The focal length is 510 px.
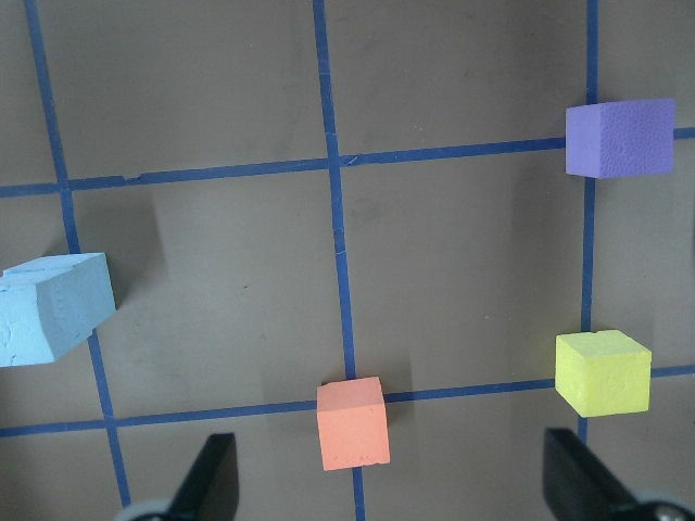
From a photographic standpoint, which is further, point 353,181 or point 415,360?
point 415,360

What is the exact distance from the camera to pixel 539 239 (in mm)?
480

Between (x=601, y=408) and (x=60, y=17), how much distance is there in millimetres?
581

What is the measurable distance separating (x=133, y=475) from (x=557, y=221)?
496 mm

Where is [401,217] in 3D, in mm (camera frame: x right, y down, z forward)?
(48, -40, 471)

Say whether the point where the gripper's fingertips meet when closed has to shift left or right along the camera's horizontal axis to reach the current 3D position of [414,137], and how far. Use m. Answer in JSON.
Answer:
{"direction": "right", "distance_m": 0.046}

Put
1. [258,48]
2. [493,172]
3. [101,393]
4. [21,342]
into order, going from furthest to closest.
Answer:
[101,393] > [493,172] > [258,48] > [21,342]

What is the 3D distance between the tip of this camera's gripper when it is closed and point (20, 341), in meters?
0.326

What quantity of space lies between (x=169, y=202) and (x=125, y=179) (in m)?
0.044

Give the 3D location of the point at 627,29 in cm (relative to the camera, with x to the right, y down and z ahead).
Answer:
(24.3, -20.3, 44.1)

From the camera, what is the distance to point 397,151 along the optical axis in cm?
45.8

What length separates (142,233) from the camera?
467mm

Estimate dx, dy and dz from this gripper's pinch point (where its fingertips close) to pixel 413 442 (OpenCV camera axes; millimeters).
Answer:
(54, 130, 362)

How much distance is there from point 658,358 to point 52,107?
24.52 inches

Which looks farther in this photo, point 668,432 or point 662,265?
point 668,432

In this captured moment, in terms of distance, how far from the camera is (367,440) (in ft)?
1.481

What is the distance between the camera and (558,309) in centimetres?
49.6

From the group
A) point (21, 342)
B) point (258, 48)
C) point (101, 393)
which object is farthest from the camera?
point (101, 393)

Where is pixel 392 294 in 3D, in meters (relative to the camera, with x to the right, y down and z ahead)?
(0.041, 0.033, 0.487)

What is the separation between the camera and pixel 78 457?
0.514 metres

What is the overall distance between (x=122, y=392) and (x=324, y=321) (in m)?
0.213

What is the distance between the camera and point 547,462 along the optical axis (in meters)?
0.142

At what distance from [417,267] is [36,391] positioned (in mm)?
394

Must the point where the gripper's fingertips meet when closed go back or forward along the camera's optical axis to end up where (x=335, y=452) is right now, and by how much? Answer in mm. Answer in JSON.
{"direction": "forward", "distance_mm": 292}

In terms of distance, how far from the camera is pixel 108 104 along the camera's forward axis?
1.447 feet

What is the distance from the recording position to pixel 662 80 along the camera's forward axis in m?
0.451

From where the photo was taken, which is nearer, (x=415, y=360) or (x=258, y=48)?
(x=258, y=48)
